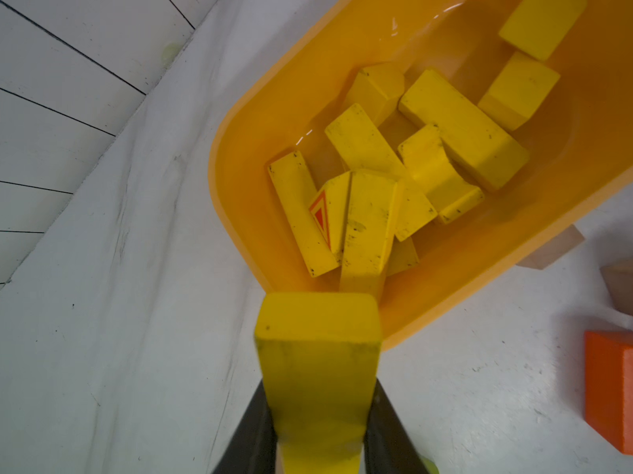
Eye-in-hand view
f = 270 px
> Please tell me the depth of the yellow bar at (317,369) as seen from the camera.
2.5 inches
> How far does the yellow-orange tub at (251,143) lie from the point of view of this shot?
7.4 inches
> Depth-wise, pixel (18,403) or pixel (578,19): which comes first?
pixel (578,19)
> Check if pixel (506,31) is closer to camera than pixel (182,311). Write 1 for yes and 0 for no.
1
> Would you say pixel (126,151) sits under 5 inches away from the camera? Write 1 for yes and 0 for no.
0
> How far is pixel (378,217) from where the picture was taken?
6.5 inches
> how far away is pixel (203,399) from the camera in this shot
9.4 inches
